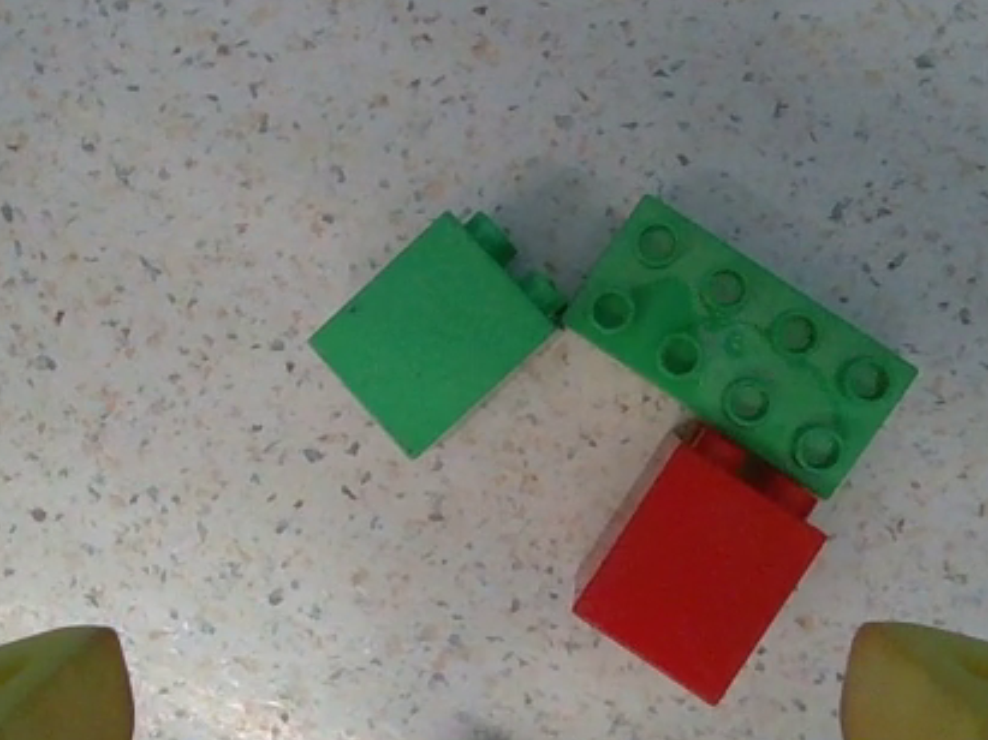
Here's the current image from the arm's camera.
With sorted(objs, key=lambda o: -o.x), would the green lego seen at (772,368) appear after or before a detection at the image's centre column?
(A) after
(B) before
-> (B) before
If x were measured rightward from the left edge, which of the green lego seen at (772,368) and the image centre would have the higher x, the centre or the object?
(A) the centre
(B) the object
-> (B) the object
